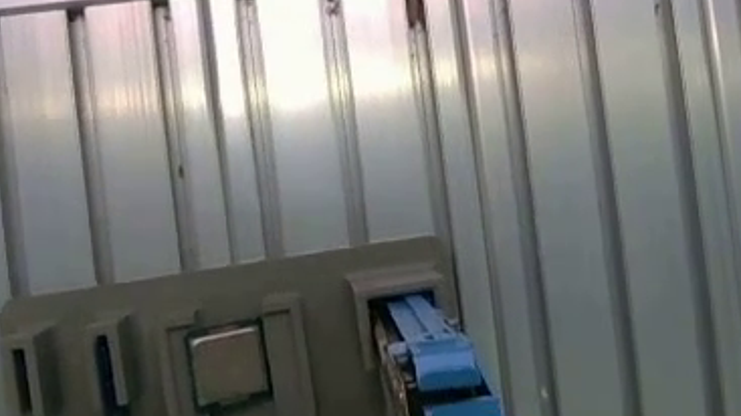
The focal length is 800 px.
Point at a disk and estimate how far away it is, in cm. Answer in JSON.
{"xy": [441, 412], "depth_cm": 21.7}
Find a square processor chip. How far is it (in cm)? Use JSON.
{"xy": [229, 366], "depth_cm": 35.6}
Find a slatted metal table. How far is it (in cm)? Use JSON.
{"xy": [679, 174], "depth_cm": 38.7}
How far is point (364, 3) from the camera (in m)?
0.382
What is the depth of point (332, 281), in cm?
36.7
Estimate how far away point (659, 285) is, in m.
0.384
